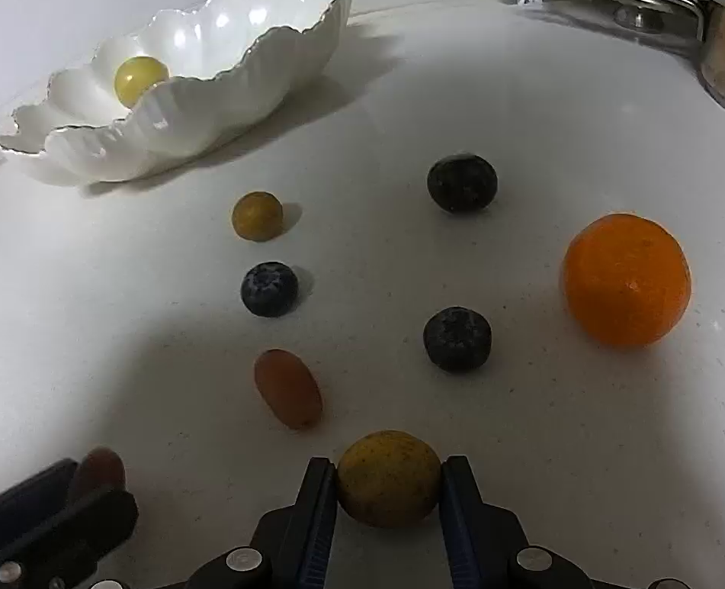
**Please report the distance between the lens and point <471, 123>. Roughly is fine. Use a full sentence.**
The image puts point <471, 123> at a depth of 250 mm.

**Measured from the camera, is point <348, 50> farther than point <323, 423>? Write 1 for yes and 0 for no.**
1

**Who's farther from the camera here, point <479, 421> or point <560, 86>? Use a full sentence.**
Of point <479, 421> and point <560, 86>, the one sitting further away is point <560, 86>.

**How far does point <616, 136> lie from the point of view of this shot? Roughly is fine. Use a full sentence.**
From the lens, point <616, 136> is about 225 mm away.

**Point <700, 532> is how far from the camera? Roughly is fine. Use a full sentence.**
Point <700, 532> lies at roughly 96 mm from the camera.

